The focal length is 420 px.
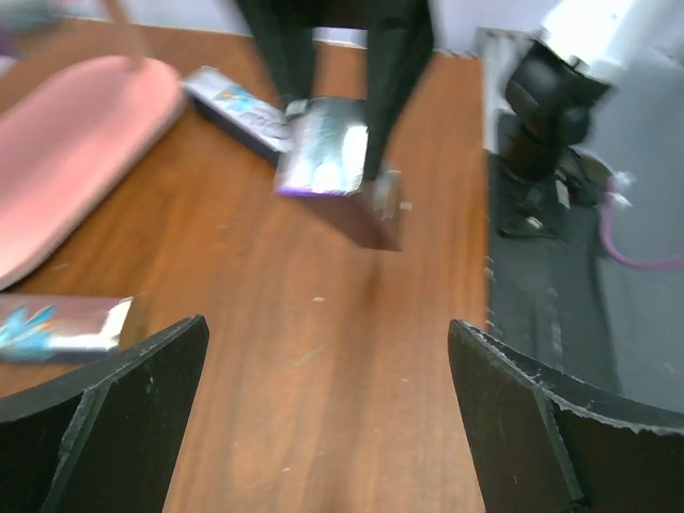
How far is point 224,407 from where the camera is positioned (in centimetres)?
35.1

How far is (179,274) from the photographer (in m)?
0.42

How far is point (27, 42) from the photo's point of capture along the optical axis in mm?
644

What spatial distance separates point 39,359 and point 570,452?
1.405ft

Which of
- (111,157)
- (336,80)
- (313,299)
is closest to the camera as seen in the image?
(313,299)

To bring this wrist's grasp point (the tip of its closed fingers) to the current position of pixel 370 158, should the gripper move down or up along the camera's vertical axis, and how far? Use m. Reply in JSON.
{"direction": "up", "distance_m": 0.075}

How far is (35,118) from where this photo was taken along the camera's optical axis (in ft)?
1.65

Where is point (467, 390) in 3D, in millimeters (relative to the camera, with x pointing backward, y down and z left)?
(-125, 39, -36)

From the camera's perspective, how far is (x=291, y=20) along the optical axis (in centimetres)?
19.3

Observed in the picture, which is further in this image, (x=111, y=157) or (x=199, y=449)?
(x=111, y=157)

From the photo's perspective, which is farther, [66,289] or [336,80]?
[336,80]

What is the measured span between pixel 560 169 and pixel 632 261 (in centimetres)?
12.5

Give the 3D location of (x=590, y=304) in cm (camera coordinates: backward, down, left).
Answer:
(-39.7, 4.2, -23.2)

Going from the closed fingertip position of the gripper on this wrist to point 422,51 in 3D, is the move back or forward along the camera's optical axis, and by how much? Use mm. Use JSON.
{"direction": "forward", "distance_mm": 57}

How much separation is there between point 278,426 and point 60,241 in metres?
0.30

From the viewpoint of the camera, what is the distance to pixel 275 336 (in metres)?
0.39

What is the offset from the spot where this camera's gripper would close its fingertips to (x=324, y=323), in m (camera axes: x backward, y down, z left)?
(-0.245, 0.035, 0.015)

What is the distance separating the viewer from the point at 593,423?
0.06 metres

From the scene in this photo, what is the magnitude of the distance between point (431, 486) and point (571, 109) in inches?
13.48

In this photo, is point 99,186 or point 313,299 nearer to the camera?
point 313,299

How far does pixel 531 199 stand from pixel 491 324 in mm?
160

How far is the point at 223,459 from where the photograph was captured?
0.33m

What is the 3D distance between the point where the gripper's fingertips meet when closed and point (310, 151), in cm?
9.8

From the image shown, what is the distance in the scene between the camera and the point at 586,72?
13.59 inches

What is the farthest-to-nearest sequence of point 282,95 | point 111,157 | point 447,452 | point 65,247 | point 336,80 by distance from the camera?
point 336,80
point 111,157
point 65,247
point 447,452
point 282,95

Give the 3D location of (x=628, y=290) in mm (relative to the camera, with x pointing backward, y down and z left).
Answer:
(-405, 30, -275)

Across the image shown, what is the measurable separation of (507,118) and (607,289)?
0.824ft
